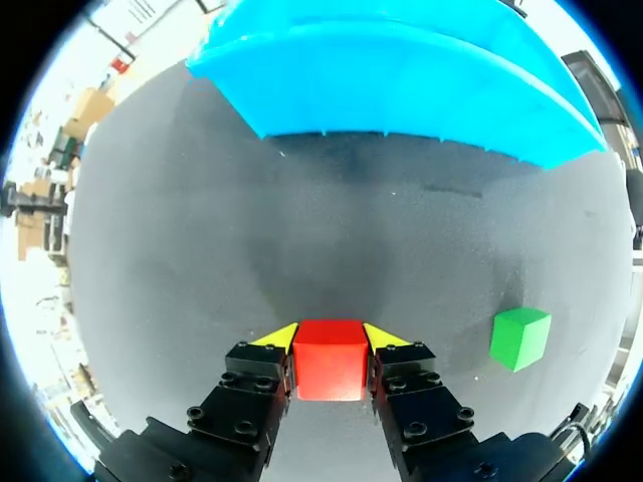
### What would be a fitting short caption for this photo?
Robot gripper holding a red block

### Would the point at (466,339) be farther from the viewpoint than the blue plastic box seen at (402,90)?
yep

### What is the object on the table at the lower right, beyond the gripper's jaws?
A green cube

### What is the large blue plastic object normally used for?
Holding or storing things

